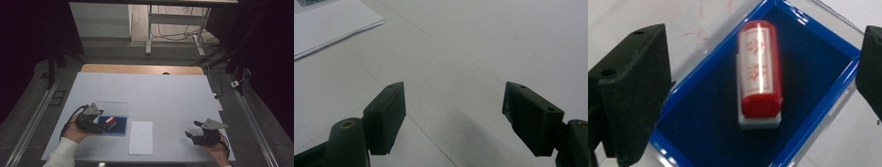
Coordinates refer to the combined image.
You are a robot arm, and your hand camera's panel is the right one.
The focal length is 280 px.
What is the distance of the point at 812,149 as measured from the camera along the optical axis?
17.6 centimetres

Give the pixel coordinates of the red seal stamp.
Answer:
(760,70)

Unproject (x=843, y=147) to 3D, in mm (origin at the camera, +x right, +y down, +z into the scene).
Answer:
(69, 41, 176)

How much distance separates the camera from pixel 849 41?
200 mm

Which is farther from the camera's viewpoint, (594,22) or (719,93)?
(594,22)

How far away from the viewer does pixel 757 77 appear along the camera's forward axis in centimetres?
13.7

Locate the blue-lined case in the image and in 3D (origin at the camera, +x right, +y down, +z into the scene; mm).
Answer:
[820,52], at (58, -21, 183)

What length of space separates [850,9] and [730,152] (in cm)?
14.1

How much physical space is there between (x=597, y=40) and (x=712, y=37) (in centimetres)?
8.7

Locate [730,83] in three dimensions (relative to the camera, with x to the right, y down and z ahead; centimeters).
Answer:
(-0.3, 0.0, 17.9)

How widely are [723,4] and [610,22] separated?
0.089m

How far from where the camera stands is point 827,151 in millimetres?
175

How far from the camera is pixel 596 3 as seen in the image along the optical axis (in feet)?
0.735

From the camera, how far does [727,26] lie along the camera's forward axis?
8.28 inches

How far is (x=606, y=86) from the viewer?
2.94 inches

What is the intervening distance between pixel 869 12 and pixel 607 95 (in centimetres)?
19.8

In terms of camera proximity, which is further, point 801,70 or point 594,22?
point 594,22

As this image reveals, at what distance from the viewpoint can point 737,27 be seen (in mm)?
190
